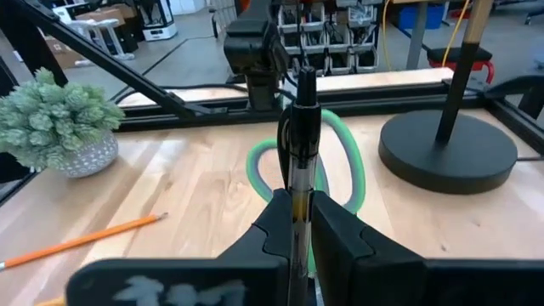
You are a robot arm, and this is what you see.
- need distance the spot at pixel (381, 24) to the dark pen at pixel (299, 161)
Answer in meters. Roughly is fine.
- about 2.13 m
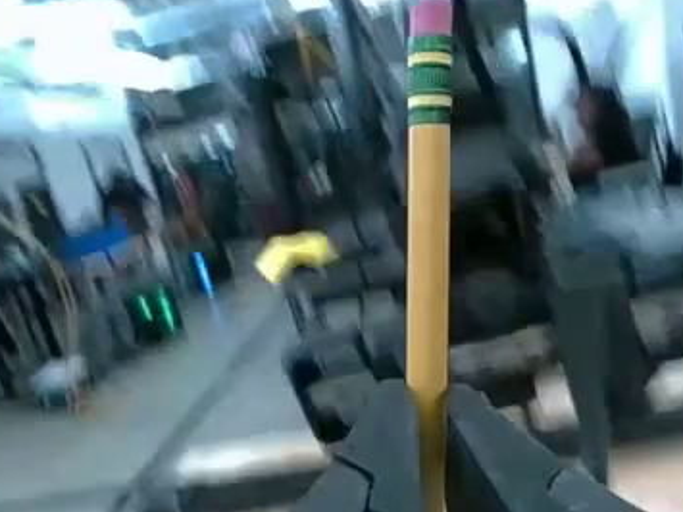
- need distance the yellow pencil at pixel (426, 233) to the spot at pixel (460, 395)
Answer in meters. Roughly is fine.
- about 0.03 m
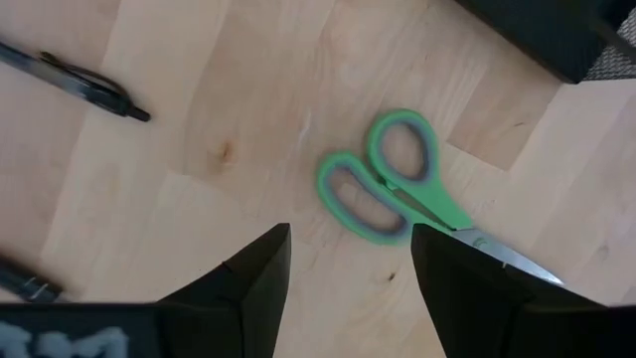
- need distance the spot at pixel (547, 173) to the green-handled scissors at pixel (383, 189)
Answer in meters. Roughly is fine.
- about 0.11 m
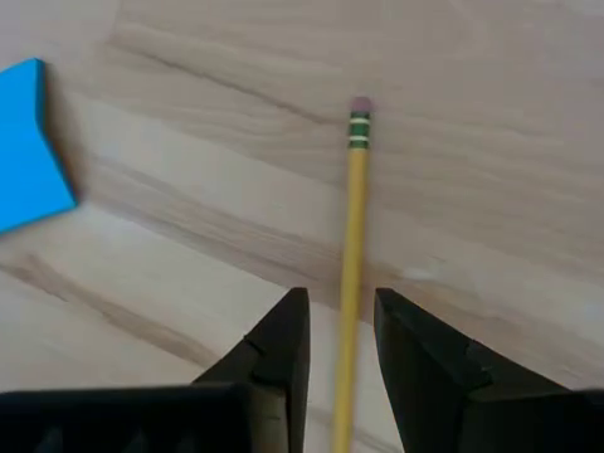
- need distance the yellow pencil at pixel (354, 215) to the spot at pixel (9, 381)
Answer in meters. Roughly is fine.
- about 0.18 m
